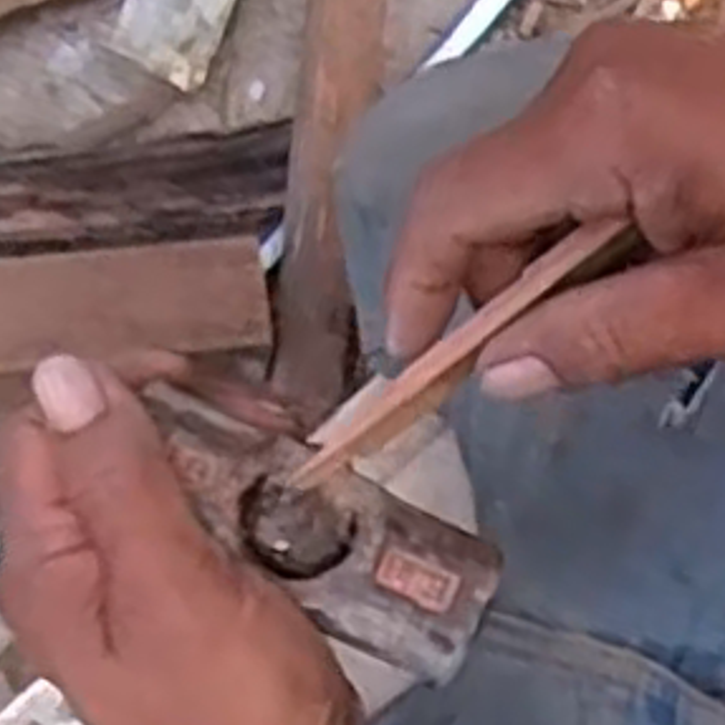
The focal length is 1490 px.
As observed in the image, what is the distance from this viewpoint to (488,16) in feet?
2.709

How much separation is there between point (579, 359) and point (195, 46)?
52.6cm

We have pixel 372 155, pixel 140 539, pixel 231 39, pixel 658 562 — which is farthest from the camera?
pixel 231 39

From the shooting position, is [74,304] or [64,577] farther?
[74,304]

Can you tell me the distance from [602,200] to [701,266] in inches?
1.01

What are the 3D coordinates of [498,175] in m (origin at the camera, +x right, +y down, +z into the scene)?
(0.028, -0.038, 0.303)

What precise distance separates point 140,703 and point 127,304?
373mm

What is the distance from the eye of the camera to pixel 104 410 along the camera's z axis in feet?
1.120

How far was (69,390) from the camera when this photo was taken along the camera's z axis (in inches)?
13.41

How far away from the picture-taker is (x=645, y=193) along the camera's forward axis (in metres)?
0.294

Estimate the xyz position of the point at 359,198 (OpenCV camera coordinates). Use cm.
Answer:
(-0.1, -6.7, 60.3)

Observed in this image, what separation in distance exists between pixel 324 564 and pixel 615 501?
0.152m

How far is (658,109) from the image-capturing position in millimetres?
289

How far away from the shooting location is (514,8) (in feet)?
2.741

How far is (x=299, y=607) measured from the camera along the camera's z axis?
1.133 feet

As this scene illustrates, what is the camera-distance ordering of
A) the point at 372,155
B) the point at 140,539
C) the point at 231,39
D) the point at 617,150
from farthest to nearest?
the point at 231,39
the point at 372,155
the point at 140,539
the point at 617,150

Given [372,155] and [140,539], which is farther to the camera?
[372,155]

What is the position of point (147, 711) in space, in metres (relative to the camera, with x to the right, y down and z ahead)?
(-0.047, 0.076, 0.328)

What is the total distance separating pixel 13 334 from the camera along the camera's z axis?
67.0 cm

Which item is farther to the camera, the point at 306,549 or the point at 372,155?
the point at 372,155

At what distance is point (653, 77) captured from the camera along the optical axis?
292mm

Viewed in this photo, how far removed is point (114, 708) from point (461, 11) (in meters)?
0.590

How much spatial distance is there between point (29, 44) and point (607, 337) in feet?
2.015
